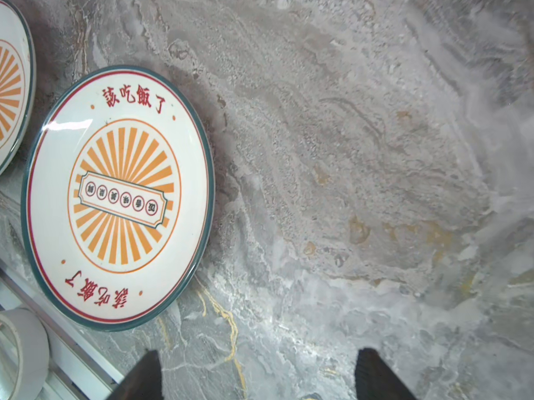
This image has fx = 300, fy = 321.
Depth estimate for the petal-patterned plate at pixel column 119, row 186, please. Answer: About 25.8 cm.
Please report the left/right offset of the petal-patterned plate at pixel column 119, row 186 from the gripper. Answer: 11.7 cm left.
